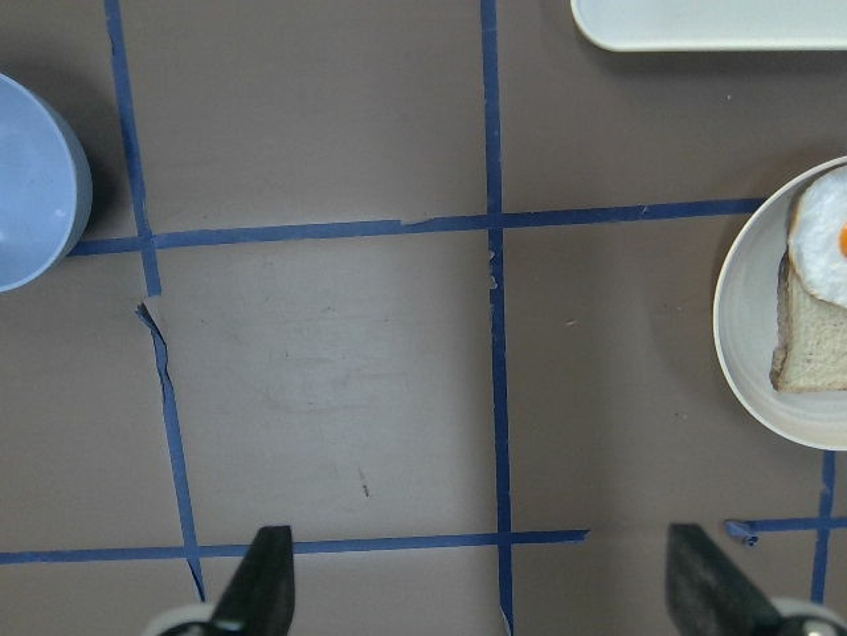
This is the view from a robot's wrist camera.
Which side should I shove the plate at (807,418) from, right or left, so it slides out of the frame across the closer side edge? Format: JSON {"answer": "left"}
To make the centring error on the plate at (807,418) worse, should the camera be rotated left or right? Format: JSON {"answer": "left"}
